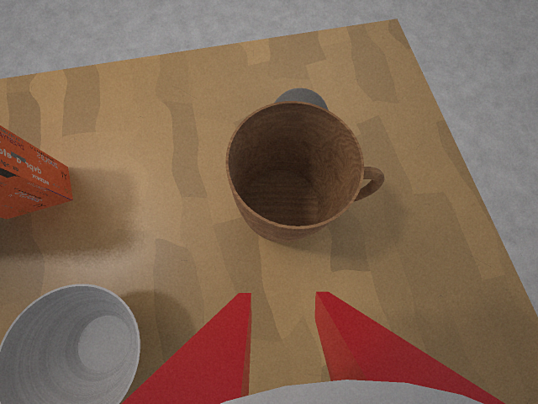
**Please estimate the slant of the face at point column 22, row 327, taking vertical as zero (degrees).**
22°

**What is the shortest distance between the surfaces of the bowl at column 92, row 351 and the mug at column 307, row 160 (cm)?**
11.8 cm

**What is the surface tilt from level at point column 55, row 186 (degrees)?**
90°

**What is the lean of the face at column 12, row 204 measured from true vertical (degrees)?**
0°

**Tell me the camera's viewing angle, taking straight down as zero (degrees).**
17°

